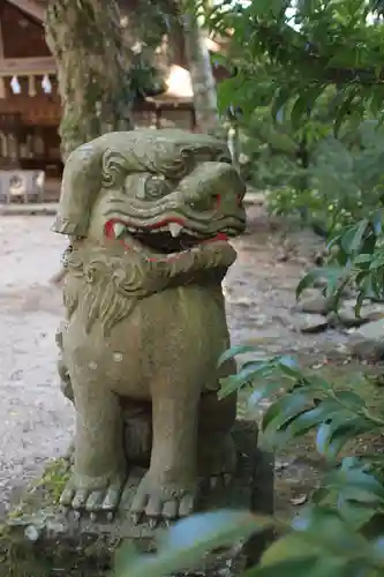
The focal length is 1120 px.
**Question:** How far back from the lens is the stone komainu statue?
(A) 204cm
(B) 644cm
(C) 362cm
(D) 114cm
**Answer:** A

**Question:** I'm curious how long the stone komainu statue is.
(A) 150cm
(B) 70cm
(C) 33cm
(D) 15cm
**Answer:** B

